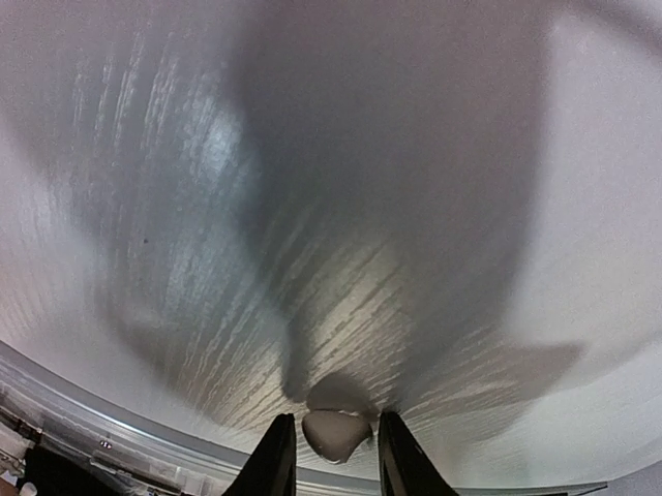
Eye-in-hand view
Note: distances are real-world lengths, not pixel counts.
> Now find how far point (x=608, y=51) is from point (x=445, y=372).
Somewhere around 6.9 cm.
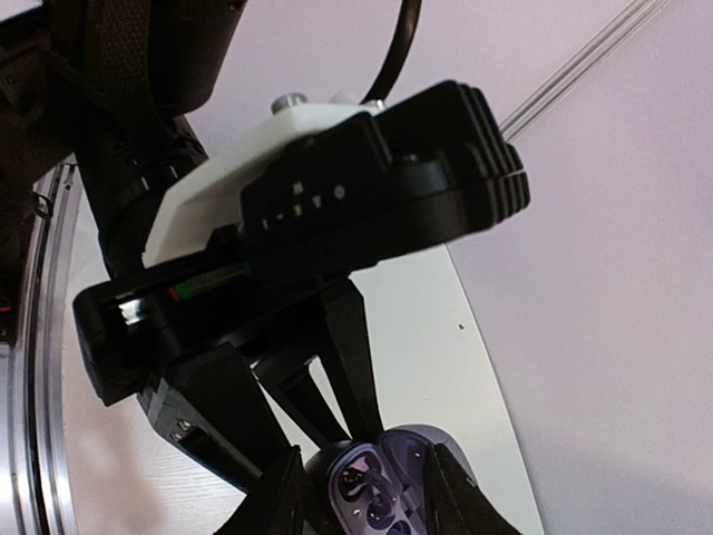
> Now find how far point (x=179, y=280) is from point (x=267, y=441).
Somewhere around 5.1 cm.
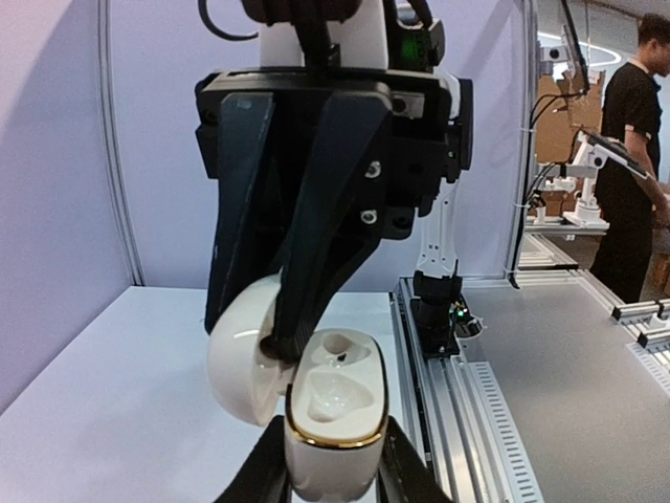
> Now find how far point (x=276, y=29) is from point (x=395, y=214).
Somewhere around 8.4 cm.
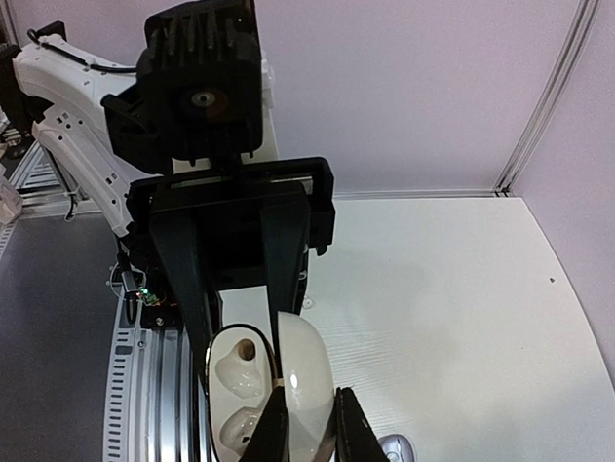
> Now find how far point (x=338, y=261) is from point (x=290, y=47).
Somewhere around 36.4 cm.
